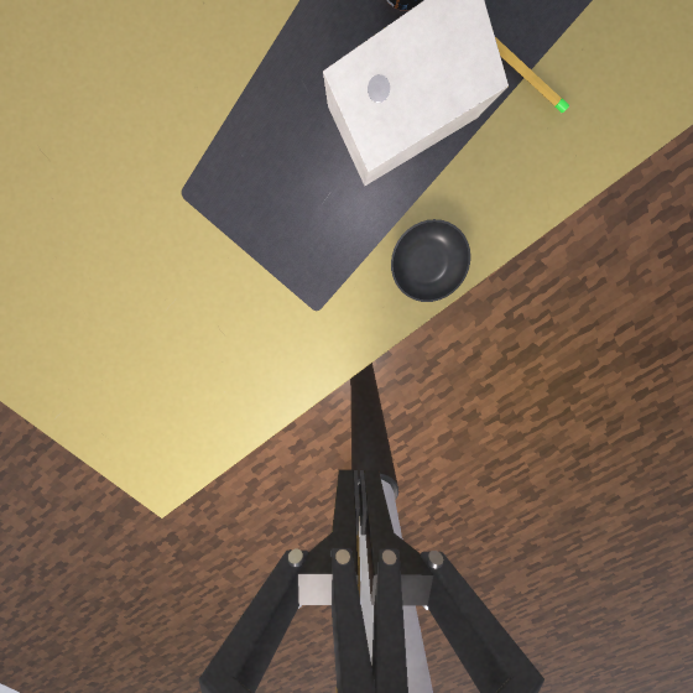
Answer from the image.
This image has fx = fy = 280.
camera-to-coin at (x=379, y=88) distance	11.4 in
the bowl at (x=431, y=260) camera range	16.4 in
measured distance the spot at pixel (x=661, y=371) to the bowl at (x=431, y=260)	67.6 in
range to the box at (x=425, y=83)	11.4 in
